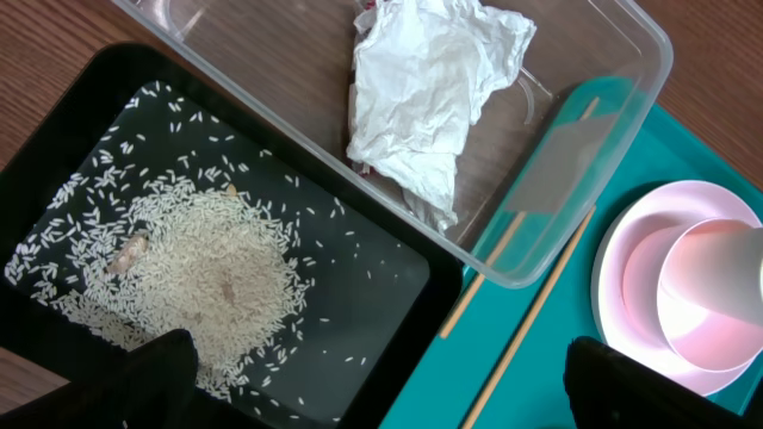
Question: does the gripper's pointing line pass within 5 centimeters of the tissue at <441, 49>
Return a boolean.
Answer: False

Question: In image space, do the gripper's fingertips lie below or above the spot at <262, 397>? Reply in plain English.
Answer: The gripper's fingertips appear above the spot at <262, 397> in the image.

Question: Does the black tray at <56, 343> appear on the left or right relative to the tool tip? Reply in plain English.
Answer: To grasp the black tray at <56, 343>, the jaws have to slide left.

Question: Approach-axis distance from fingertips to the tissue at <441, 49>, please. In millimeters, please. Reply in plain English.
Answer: Moving straight along its axis, the tool tip reaches the level of the tissue at <441, 49> after 207 millimeters.

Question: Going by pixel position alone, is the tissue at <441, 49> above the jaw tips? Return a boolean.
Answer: True.

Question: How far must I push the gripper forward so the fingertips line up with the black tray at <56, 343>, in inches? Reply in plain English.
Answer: The forward distance from the fingertips along the gripper's pointing direction to the black tray at <56, 343> is 4.3 inches.

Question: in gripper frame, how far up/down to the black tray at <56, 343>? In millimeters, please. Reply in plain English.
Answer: The up/down move of the end effector in its own frame that lines it up with the black tray at <56, 343> is 106 millimeters down.

